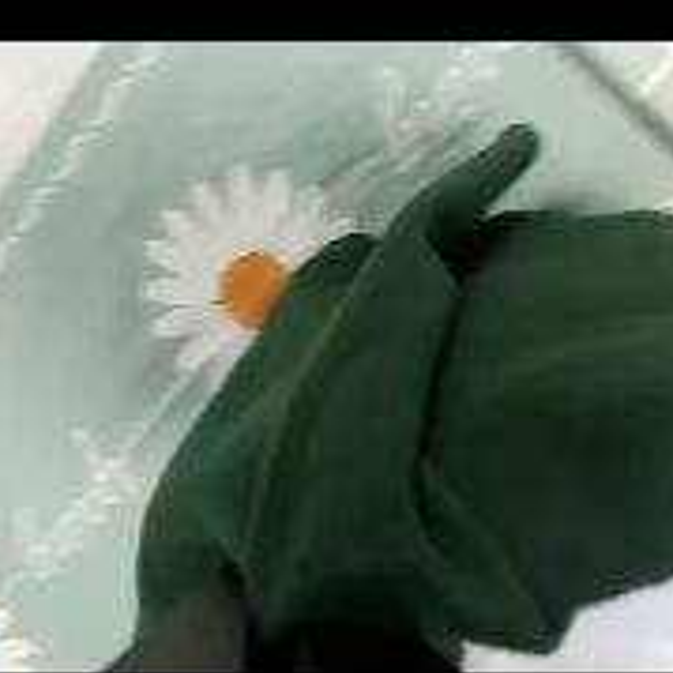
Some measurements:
### Depth reading at the spot at pixel (490, 92)? (Unit: cm) Just the number.
42

### What depth would a depth sensor at the camera report for the spot at pixel (505, 204)? (Unit: cm) Just the number.
43

### Work out how far the spot at pixel (24, 588) is from the camera's viewpoint. (Unit: cm) Just the number.
50

### Tell me the distance between the camera and the spot at pixel (479, 114). (Unit: cm) Just the number.
43

### Depth of the spot at pixel (261, 88) from the viewer? (Unit: cm) Just the number.
44

### How far away does the spot at pixel (69, 411) sit from the point where this was shot? (Unit: cm) Just the number.
48

### please estimate depth for the spot at pixel (524, 84)
(Unit: cm) Just the number.
42

